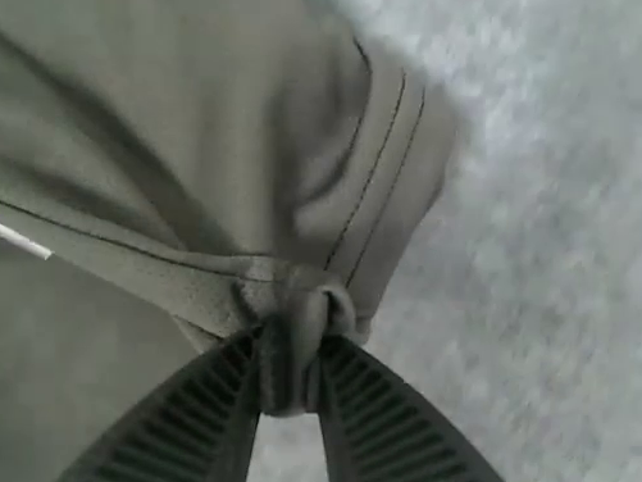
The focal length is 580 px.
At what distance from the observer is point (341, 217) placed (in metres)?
0.166

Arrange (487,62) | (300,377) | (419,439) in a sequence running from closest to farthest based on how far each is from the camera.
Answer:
(419,439) → (300,377) → (487,62)

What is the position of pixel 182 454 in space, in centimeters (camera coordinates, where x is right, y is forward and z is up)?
(-2.1, 8.8, -3.2)

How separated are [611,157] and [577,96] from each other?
2.5 cm

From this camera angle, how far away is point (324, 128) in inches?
6.59

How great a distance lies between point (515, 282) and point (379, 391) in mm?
109

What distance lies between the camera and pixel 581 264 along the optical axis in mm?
201

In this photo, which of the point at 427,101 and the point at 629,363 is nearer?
the point at 427,101

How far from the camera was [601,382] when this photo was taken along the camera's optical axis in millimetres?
213

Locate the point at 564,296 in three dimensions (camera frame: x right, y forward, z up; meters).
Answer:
(0.086, 0.203, -0.020)

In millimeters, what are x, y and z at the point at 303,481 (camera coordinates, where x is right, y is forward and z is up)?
(-6, 199, -82)

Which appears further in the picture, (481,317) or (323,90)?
(481,317)

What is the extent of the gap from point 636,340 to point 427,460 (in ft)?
0.522

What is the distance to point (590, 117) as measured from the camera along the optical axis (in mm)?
192

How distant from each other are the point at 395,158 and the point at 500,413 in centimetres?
10.5

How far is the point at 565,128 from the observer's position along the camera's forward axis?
191mm

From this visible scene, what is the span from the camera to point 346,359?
117mm

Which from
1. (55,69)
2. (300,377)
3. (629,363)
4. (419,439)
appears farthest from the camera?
(629,363)

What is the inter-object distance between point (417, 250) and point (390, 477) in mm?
111

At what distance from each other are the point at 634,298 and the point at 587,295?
1.9cm

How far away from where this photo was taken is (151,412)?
0.096 m

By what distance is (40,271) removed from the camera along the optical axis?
165 mm

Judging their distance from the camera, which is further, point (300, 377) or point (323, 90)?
point (323, 90)
